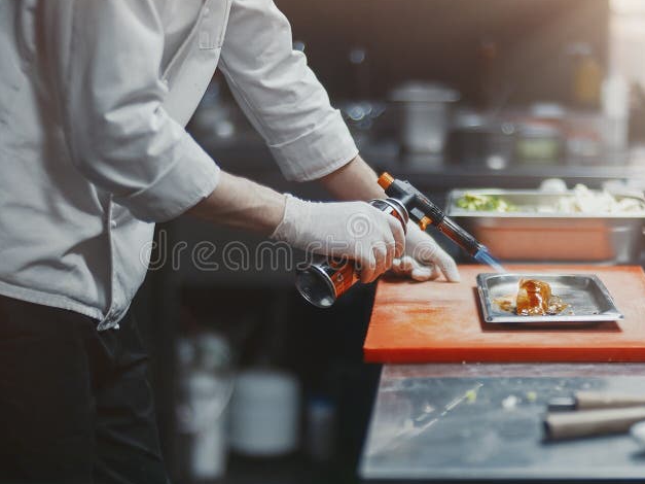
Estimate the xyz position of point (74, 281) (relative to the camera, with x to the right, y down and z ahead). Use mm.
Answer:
(-347, 55, 1308)

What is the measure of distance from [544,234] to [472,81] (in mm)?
1844

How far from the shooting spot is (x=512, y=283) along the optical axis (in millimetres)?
1555

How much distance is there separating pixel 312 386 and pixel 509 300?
1.78 metres

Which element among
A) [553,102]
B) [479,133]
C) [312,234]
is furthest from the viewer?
[553,102]

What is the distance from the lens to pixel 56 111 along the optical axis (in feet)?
4.08

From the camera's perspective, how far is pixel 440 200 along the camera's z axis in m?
2.24

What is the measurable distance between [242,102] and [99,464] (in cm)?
67

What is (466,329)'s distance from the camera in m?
1.32

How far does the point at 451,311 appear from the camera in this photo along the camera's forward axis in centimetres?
142

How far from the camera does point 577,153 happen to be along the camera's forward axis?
3.05m

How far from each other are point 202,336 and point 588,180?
4.28 ft

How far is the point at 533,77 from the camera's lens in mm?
3485

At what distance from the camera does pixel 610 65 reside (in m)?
3.51

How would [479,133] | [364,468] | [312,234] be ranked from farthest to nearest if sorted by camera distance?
[479,133]
[312,234]
[364,468]

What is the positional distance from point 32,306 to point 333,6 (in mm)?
2356

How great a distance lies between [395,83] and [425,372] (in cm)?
238

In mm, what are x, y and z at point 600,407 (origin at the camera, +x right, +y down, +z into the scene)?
(301, 179, 1029)

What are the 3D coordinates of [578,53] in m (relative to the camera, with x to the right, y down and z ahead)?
(0.90, -0.67, 3.35)

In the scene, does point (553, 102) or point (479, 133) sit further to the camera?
point (553, 102)

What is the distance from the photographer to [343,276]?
52.8 inches

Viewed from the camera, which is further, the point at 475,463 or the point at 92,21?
the point at 92,21

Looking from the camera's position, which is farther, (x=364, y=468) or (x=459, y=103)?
(x=459, y=103)
